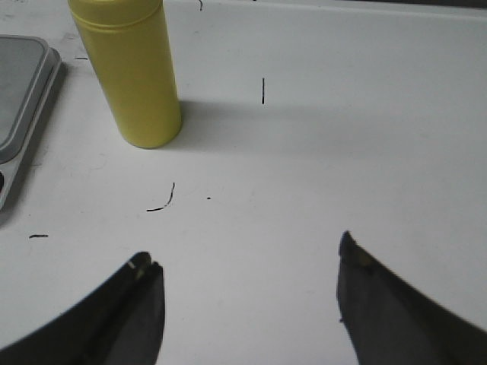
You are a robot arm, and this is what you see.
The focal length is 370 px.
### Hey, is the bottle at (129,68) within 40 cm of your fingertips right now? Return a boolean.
True

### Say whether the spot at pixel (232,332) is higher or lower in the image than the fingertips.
Lower

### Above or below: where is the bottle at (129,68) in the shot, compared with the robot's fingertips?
Above

